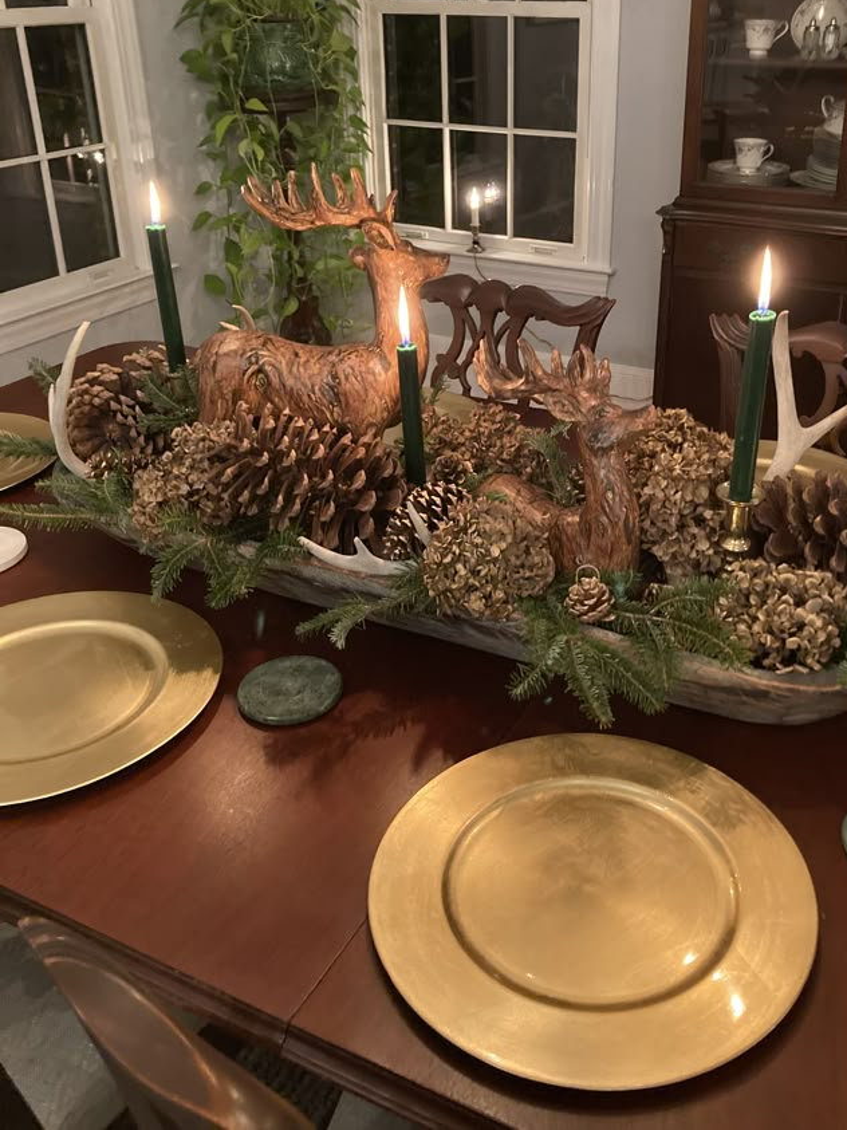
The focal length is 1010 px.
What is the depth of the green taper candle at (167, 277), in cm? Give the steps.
Endpoints: (148, 186), (178, 371)
Real size: about 23.0 cm
Size in the image = sqrt((178 - 148)^2 + (371 - 186)^2) = 187 px
Distance from the camera = focal length * real size / size in the image = 1010 * 23.0 / 187 = 124.2 cm
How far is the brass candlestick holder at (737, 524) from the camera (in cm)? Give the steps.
Endpoints: (726, 482), (734, 556)
Real size: about 6.8 cm
Size in the image = sqrt((734 - 726)^2 + (556 - 482)^2) = 74 px
Distance from the camera = focal length * real size / size in the image = 1010 * 6.8 / 74 = 92.8 cm
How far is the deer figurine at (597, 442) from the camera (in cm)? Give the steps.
Endpoints: (574, 351), (574, 574)
Real size: about 20.7 cm
Size in the image = 574 - 351 = 223 px
Distance from the camera = focal length * real size / size in the image = 1010 * 20.7 / 223 = 93.8 cm
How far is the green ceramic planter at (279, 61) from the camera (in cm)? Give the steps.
Endpoints: (279, 21), (279, 100)
Real size: about 24.1 cm
Size in the image = 100 - 21 = 79 px
Distance from the camera = focal length * real size / size in the image = 1010 * 24.1 / 79 = 308.1 cm
